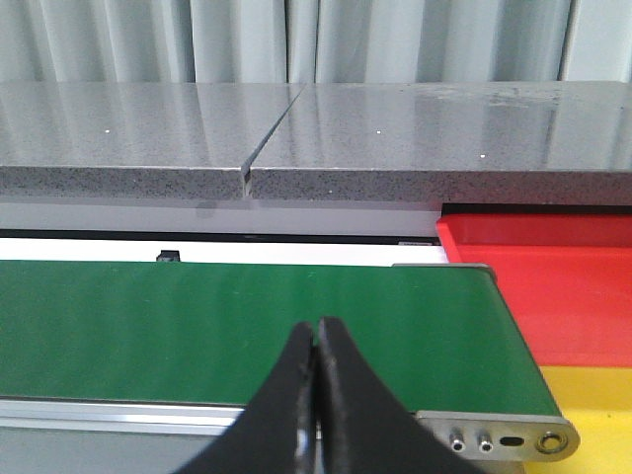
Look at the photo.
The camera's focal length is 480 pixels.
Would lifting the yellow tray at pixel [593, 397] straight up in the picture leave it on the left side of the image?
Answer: No.
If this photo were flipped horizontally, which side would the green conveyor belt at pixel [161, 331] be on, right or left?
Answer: Right.
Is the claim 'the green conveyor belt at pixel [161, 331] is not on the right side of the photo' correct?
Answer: Yes.
